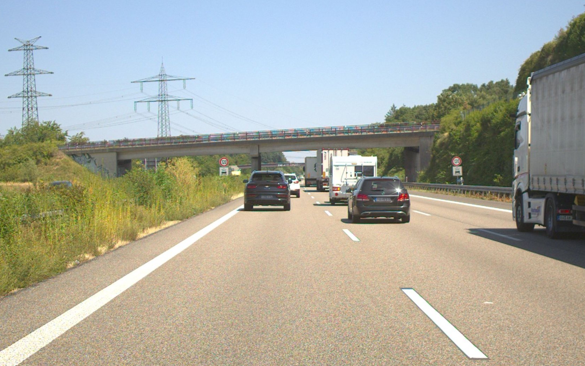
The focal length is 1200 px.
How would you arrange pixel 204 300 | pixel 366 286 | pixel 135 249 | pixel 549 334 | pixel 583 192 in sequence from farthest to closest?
pixel 583 192
pixel 135 249
pixel 366 286
pixel 204 300
pixel 549 334

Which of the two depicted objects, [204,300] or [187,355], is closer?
[187,355]

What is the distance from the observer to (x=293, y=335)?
11.3m

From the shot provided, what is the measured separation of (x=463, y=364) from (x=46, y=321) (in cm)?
471

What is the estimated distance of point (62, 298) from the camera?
571 inches

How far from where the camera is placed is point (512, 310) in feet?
44.3

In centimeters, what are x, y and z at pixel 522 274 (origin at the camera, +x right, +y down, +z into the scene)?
(350, 138, 1826)

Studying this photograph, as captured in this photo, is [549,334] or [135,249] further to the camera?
[135,249]

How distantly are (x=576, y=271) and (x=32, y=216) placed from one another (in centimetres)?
907

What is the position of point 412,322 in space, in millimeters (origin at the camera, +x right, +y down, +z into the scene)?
(1220, 1405, 12150)

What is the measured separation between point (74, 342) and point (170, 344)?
2.86ft

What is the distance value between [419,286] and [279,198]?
33376 mm

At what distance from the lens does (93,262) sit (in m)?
20.4

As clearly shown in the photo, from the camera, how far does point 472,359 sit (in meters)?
9.95

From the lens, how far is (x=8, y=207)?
19142 millimetres

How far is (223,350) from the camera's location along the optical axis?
34.0 ft

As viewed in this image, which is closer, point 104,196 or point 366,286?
point 366,286

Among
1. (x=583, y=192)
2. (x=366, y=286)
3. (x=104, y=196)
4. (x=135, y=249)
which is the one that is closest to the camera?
(x=366, y=286)

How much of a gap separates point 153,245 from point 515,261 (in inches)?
320

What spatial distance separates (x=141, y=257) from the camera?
21.6 m

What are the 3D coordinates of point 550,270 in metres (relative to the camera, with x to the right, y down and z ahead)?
(4.06, 1.37, 18.91)

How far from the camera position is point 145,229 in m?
28.4

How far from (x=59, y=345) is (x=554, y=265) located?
438 inches
